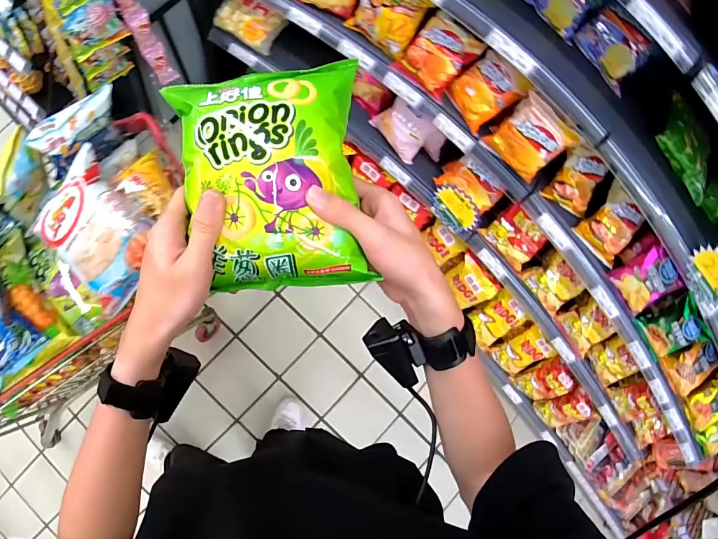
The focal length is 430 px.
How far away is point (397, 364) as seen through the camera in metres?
0.38

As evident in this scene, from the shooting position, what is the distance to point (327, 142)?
0.32 metres

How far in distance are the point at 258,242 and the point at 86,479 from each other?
0.816 feet

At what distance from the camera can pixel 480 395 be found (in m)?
0.39

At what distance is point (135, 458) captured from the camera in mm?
307

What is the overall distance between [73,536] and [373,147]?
1.12 metres

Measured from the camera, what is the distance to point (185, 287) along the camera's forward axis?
30.4 cm

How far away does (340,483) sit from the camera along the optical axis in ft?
1.23

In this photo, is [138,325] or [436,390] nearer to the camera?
[138,325]

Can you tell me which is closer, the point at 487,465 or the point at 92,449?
the point at 92,449

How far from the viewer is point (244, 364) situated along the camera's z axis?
1398 mm

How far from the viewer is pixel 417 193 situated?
46.76 inches

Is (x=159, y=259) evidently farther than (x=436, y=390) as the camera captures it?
No

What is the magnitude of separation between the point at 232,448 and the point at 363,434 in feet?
1.45

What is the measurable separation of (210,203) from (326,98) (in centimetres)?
12.1

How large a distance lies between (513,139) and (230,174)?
710mm

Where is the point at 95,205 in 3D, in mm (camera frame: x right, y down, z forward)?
(-374, -103, 540)

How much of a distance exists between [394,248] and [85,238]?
0.47 metres

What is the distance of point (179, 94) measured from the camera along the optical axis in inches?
12.35

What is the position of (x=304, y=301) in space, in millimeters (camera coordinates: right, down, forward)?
(-198, 116, 1564)

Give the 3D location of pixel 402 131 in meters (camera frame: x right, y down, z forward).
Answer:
(0.124, -0.350, 1.071)
